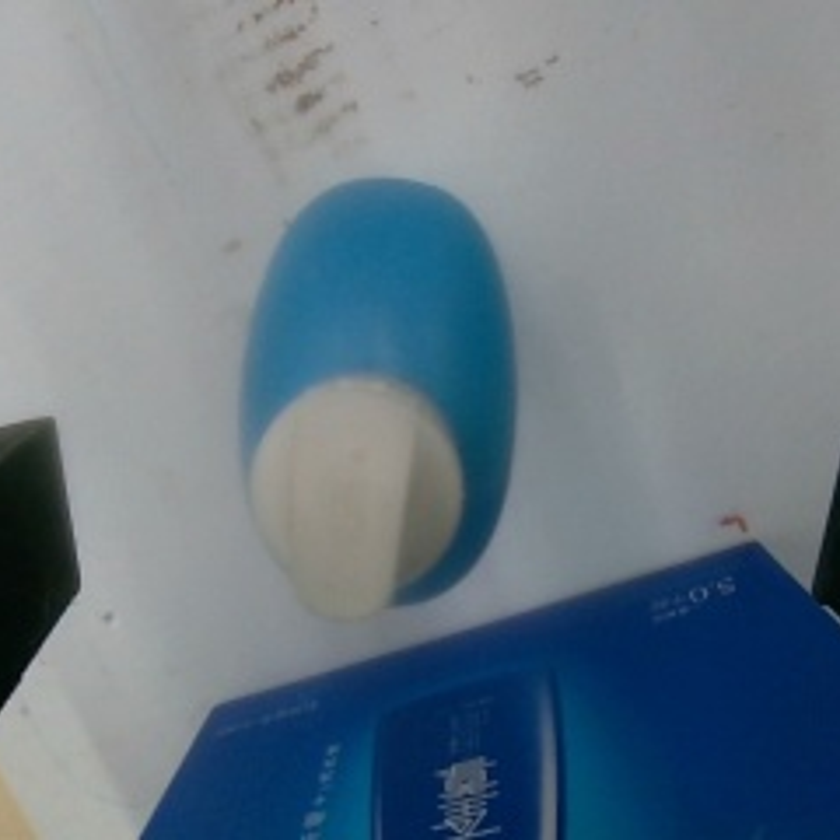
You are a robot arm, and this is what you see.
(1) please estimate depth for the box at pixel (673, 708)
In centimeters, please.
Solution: about 22.9 cm
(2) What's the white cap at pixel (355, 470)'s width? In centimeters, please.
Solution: about 3.1 cm
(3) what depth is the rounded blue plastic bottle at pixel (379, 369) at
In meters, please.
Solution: about 0.126 m
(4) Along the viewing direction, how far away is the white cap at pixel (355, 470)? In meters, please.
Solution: about 0.109 m
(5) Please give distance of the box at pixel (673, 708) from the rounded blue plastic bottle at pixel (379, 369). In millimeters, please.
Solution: about 167 mm
